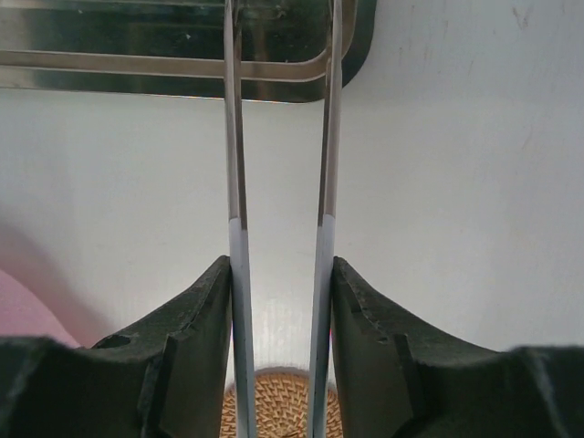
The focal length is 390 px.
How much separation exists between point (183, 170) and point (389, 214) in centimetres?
12.0

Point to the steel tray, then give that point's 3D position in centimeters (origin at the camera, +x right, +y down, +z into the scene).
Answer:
(79, 55), at (-11.3, -8.8, 20.7)

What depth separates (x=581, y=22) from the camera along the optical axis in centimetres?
19.4

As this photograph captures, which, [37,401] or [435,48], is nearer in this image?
[37,401]

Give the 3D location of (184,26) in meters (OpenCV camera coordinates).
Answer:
(-0.056, -0.099, 0.202)

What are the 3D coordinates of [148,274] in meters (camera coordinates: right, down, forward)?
(-0.090, 0.034, 0.244)

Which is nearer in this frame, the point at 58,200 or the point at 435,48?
the point at 435,48

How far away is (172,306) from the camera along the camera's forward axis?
96 millimetres

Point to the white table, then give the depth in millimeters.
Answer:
(489, 182), 218 millimeters

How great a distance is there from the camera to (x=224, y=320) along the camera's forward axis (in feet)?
0.362

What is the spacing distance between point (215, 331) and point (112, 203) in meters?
0.165

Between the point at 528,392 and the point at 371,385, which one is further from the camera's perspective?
the point at 371,385

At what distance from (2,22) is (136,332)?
218 mm

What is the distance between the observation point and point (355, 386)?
0.299 ft

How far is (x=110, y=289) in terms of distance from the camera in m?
0.248

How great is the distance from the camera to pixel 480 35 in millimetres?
197

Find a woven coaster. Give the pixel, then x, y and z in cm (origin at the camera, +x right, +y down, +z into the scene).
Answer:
(281, 406), at (-0.7, 12.6, 26.3)

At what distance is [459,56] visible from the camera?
7.90 inches

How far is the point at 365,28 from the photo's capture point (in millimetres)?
191

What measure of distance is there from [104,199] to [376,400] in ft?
0.686
